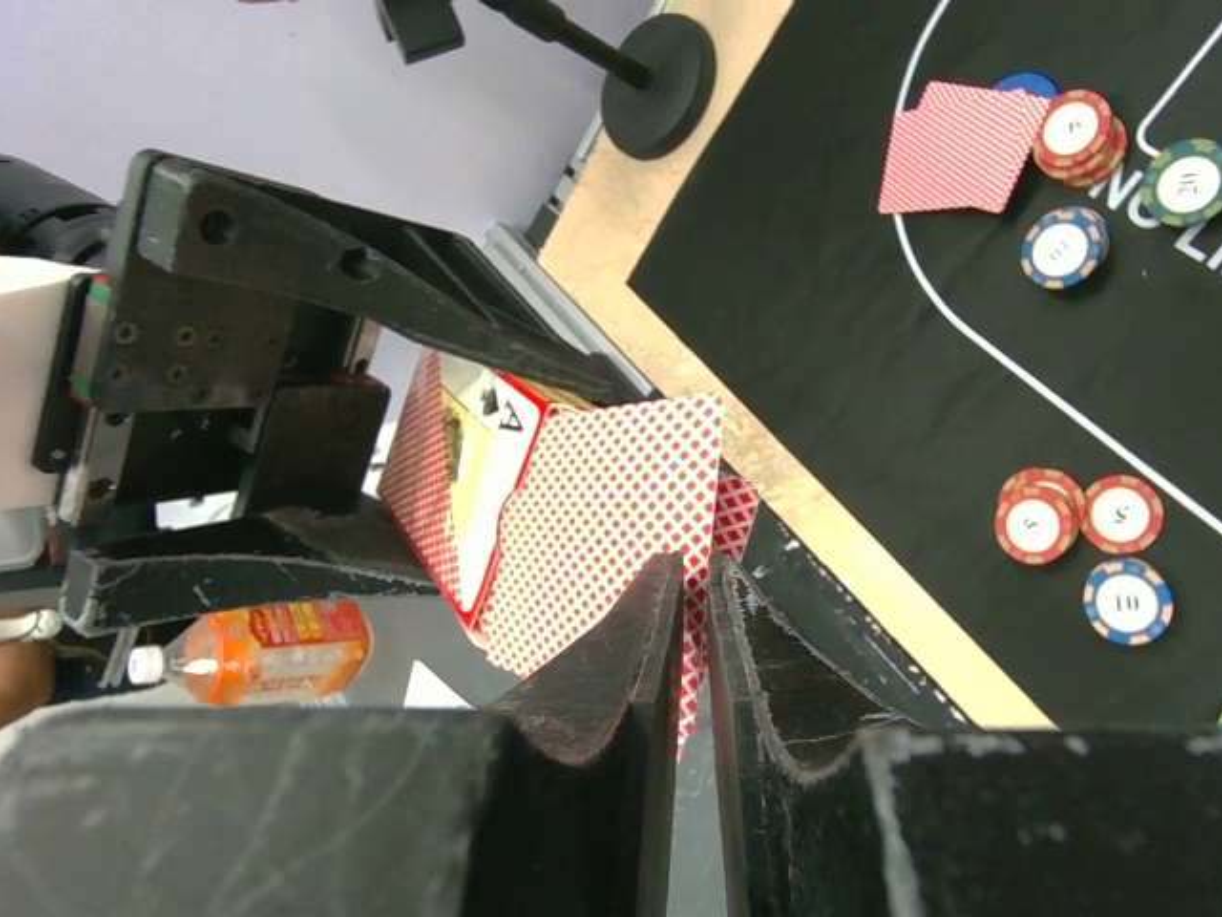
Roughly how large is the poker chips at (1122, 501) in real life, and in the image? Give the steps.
Real size ≈ 4.0 cm
Endpoints: (1122, 474), (1122, 553)
Size in the image = 553 − 474 = 79 px
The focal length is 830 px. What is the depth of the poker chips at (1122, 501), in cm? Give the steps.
Depth = focal length × real size / size in the image = 830 × 4.0 / 79 = 42.0 cm
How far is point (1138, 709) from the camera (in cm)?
41.1
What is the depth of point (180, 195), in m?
0.17
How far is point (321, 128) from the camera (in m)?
0.62
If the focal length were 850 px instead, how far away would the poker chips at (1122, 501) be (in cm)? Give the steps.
Depth = focal length × real size / size in the image = 850 × 4.0 / 79 = 43.0 cm
